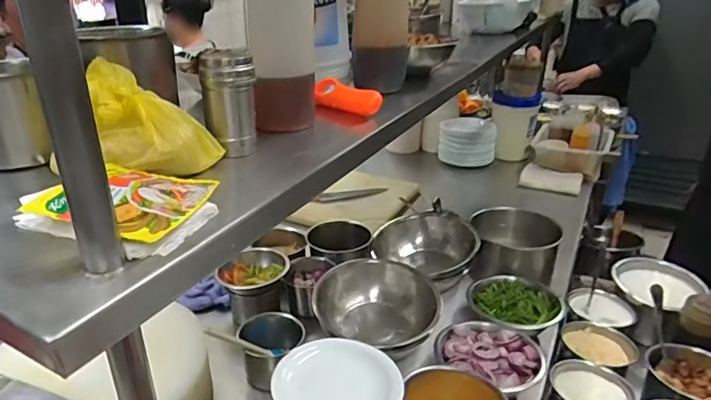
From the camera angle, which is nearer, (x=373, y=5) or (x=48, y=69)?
(x=48, y=69)

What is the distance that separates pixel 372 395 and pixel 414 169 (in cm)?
134.3

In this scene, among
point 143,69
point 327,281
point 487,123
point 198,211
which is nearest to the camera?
point 198,211

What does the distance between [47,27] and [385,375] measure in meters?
0.643

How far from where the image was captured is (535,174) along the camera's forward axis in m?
1.734

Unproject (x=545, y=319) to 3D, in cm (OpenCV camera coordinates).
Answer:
(34.5, 22.2, 97.5)

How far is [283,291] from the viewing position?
42.01 inches

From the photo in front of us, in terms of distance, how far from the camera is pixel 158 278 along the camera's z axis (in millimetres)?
297

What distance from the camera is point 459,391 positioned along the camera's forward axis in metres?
0.761

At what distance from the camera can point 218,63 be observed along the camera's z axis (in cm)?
44.0

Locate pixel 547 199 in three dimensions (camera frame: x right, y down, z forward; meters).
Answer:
(0.549, -0.002, 1.538)

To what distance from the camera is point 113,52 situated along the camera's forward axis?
0.535 metres

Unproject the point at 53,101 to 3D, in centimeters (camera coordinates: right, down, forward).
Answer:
(-15.9, -5.2, 24.4)

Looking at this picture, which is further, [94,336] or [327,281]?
[327,281]

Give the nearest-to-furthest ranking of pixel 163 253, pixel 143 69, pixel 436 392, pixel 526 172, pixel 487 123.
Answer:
pixel 163 253, pixel 143 69, pixel 436 392, pixel 526 172, pixel 487 123

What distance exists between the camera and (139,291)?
285 millimetres

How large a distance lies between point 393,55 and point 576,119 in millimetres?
1308

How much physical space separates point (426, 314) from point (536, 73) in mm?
1214

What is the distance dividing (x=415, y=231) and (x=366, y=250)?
0.128 meters

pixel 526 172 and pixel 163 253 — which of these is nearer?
pixel 163 253

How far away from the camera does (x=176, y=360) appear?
2.523ft

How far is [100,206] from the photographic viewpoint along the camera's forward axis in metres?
0.275

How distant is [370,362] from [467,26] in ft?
3.085
